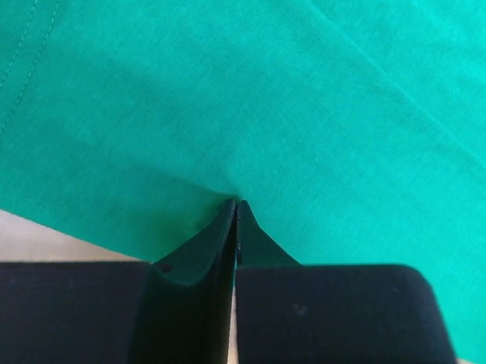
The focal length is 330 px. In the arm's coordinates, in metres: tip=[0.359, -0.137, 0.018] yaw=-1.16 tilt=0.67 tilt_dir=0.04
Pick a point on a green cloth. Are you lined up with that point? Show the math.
Green cloth: at (230, 71)
Where the gripper would land if lowered straight down: (228, 198)
Offset right in the picture ≈ 0.003 m
Offset up in the picture ≈ 0.061 m
Picture right, in the arm's axes = (cos(yaw), sin(yaw)) = (cos(-1.16), sin(-1.16)) = (0.399, -0.917)
Picture up, in the arm's axes = (-sin(yaw), cos(yaw)) = (0.917, 0.399)
Move = offset right * picture right + offset up * picture up = 0.003 * (0.399, -0.917) + 0.061 * (0.917, 0.399) = (0.057, 0.022) m
New position = tip + move = (0.359, -0.137) + (0.057, 0.022) = (0.416, -0.115) m
Distance to move = sqrt(0.057^2 + 0.022^2) = 0.061 m
Lined up (within 0.02 m)? 0.061 >= 0.02, so no
